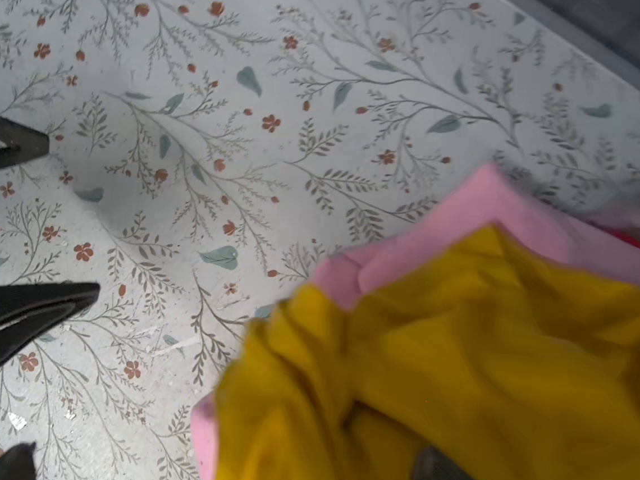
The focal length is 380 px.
Does the spot at pixel (x=329, y=33) appear closer to the camera than the spot at pixel (x=140, y=243) in this picture?
no
Where along the depth axis is the spot at pixel (x=260, y=304), counting from the camera? Roughly is fine. Spell it out.
thirty-one centimetres
Straight-line distance, the spot at pixel (x=204, y=334) to the spot at pixel (x=329, y=33)? Roughly is fine. Spell it out.
twenty-nine centimetres
From the spot at pixel (x=152, y=347), how far is the spot at pixel (x=112, y=117)? Roughly is fine. Spell it out.
twenty centimetres
Could you check which is nearer to the camera, the spot at pixel (x=112, y=117) or the spot at pixel (x=583, y=201)?
the spot at pixel (x=112, y=117)
distance from the spot at pixel (x=260, y=304) to the spot at pixel (x=140, y=243)? Roughly is fine. Spell it out.
twelve centimetres
Give the depth of the spot at pixel (x=152, y=347) relative to the camera. Roughly is fine. Spell it out.
twenty-nine centimetres
i need the depth for the spot at pixel (x=204, y=334)
Roughly is fine. Spell it out.
thirty centimetres
